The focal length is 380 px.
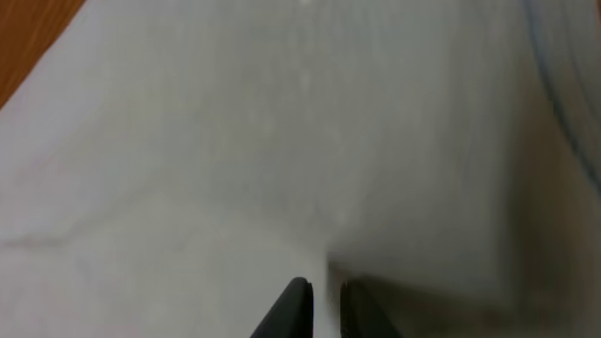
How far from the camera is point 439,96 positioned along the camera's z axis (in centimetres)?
9.4

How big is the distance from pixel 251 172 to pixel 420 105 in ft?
0.19

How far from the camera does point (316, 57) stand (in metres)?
0.11

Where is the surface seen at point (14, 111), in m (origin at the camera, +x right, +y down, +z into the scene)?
(-0.131, -0.026, 0.181)

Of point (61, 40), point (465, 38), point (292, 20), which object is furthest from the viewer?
point (61, 40)

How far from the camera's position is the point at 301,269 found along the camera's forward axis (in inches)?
4.75

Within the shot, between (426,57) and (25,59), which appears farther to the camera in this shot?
(25,59)

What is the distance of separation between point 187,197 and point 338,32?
3.07 inches

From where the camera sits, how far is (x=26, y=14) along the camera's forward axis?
167mm

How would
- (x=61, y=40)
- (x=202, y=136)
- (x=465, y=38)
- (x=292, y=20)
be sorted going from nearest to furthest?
(x=465, y=38), (x=292, y=20), (x=202, y=136), (x=61, y=40)

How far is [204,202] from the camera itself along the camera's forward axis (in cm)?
13.5

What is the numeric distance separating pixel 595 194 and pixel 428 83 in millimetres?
46

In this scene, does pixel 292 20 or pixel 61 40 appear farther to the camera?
pixel 61 40

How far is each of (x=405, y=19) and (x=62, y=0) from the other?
138mm

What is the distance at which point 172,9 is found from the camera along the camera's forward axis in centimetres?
13.0

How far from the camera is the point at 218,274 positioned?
13.7 cm

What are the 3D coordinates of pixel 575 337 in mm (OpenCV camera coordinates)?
(66, 41, 87)

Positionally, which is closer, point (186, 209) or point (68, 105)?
point (186, 209)

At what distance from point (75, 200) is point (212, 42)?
9.9 cm

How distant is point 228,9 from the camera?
0.12 m

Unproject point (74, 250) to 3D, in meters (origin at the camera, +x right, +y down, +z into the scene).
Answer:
(-0.100, 0.036, 0.175)

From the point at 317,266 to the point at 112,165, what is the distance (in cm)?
9.3

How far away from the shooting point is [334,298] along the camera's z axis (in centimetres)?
11.6
